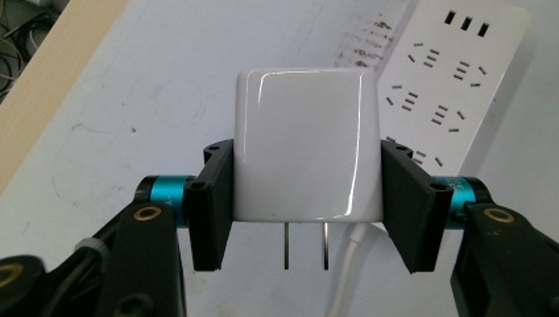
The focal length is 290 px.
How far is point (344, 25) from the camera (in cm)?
28.1
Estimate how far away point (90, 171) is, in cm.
28.5
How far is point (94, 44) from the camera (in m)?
0.33
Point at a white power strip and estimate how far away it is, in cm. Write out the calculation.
Position in the image: (439, 81)
Edges: (389, 60), (492, 97)
Size in pixels = sqrt((492 - 389)^2 + (97 - 60)^2) = 109 px
Real size: about 8.5 cm
Depth = focal length * real size / size in pixels = 290 * 8.5 / 109 = 22.6 cm
